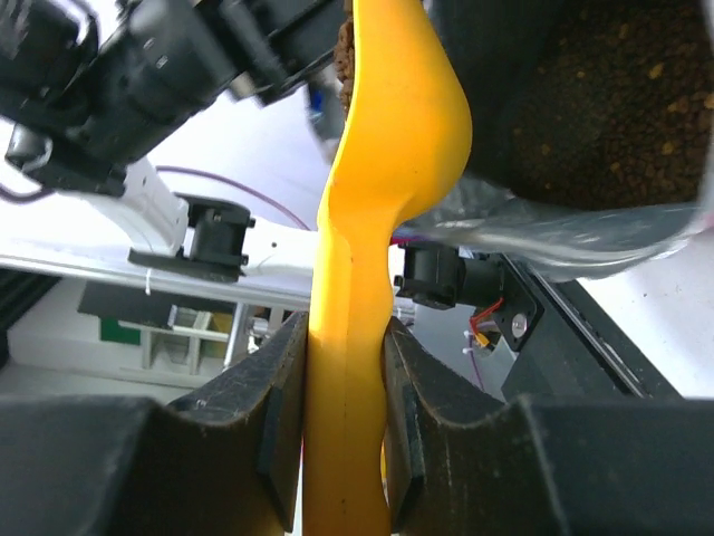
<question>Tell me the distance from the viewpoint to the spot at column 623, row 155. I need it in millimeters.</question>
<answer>271mm from the camera.</answer>
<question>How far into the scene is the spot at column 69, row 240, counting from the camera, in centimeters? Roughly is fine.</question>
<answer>I'd say 80cm.</answer>
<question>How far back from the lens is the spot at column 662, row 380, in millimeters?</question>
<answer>About 330mm.</answer>
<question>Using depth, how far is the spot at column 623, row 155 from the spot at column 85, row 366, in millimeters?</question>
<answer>Around 3702mm.</answer>
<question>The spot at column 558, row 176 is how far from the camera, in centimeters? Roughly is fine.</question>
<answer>Looks like 32cm.</answer>
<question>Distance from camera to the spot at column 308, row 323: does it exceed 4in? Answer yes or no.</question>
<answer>Yes</answer>
